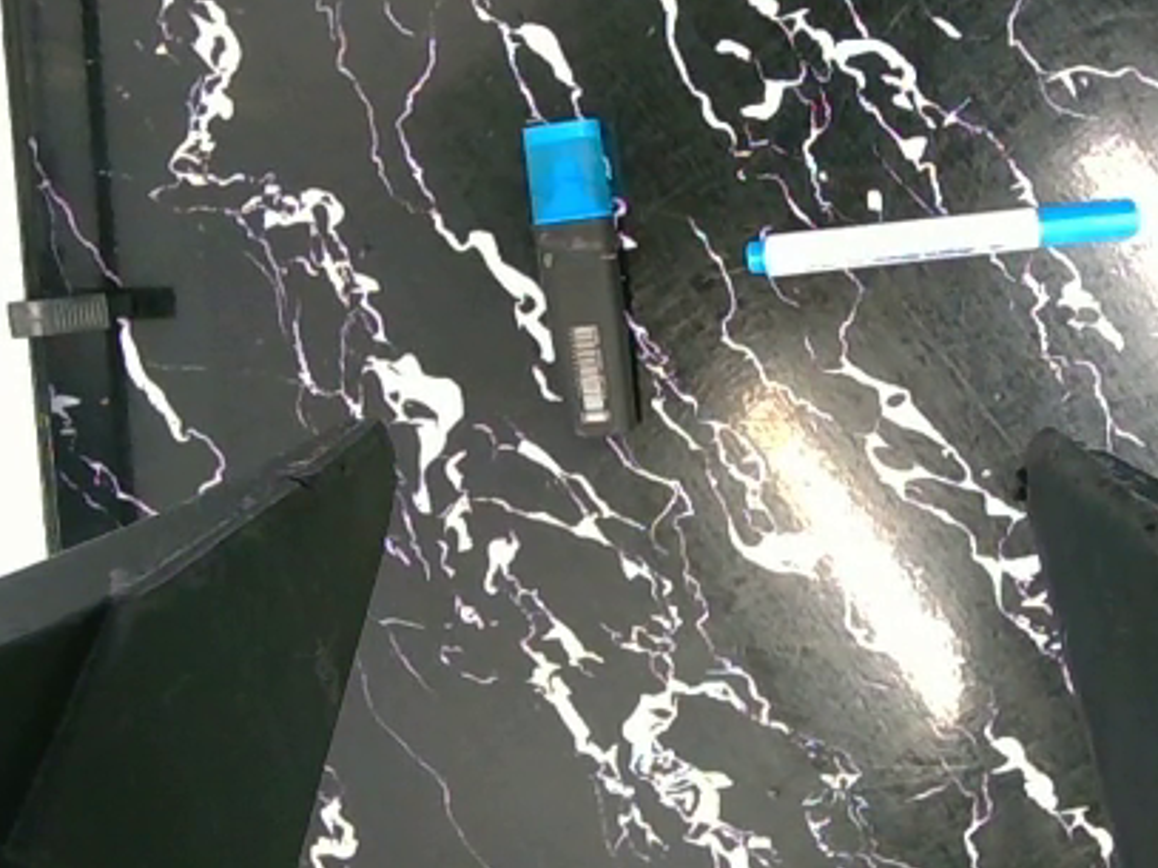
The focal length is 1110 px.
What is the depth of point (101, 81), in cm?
41.0
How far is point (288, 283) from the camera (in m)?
0.403
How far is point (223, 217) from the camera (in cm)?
40.5
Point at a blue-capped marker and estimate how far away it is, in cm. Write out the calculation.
Pixel: (946, 240)
Endpoints: (743, 258), (1143, 219)
Apparent size = sqrt((1143 - 743)^2 + (258 - 219)^2) = 402 px
Physical size ≈ 12.7 cm
Depth = focal length * physical size / apparent size = 1110 * 12.7 / 402 = 35.1 cm
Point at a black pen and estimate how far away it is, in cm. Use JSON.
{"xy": [581, 291], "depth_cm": 36.8}
